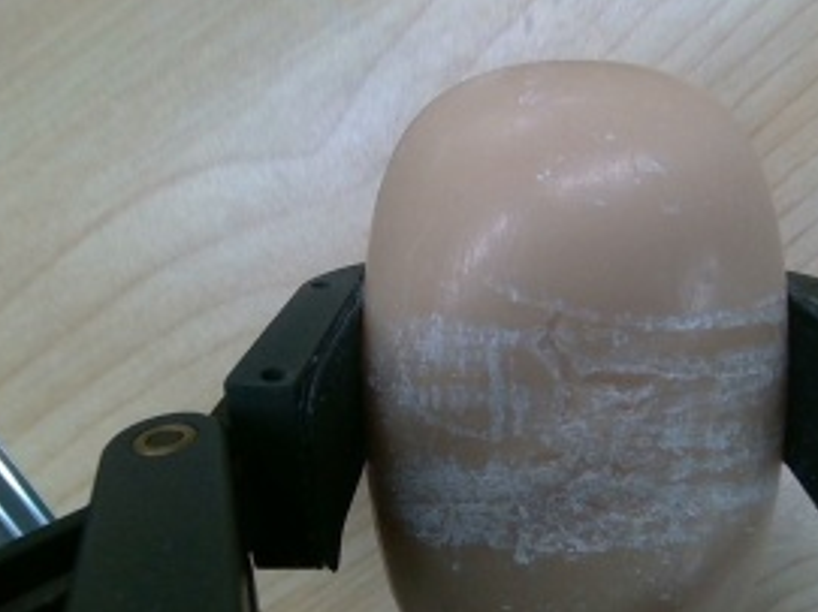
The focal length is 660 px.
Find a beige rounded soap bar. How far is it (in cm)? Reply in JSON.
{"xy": [575, 315], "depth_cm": 6.8}
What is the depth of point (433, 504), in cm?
7.4
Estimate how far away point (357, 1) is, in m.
0.122
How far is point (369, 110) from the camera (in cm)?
12.5
